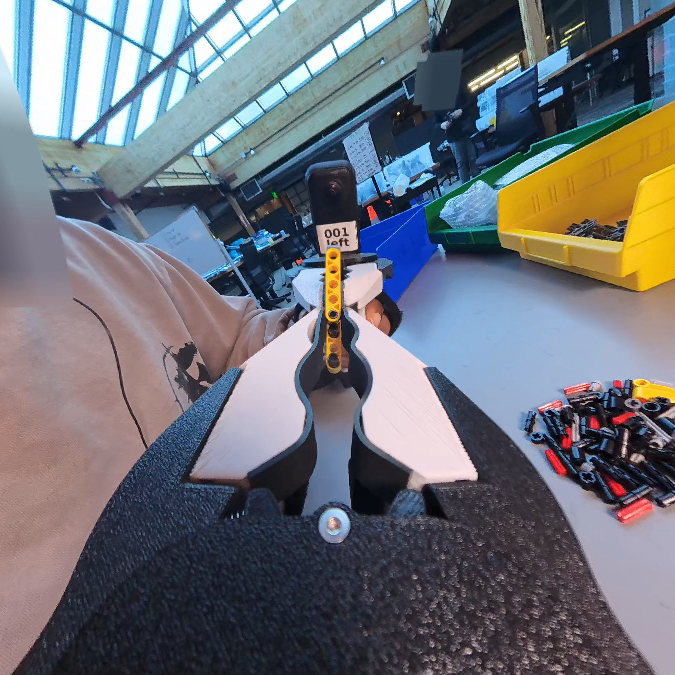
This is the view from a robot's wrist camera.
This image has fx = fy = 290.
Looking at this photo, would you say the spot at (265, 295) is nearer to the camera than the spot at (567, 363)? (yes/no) No.
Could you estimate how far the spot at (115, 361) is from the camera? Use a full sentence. Along the camera's viewing axis, the spot at (115, 361) is 0.9 feet out.
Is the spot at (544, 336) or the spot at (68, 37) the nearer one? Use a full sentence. Measured from the camera, the closer of the spot at (544, 336) and the spot at (68, 37) is the spot at (544, 336).
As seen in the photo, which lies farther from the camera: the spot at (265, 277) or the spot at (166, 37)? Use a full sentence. Out of the spot at (265, 277) and the spot at (166, 37), the one further from the camera is the spot at (166, 37).
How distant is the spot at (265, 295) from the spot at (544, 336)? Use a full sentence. The distance of the spot at (544, 336) from the spot at (265, 295) is about 12.7 feet.
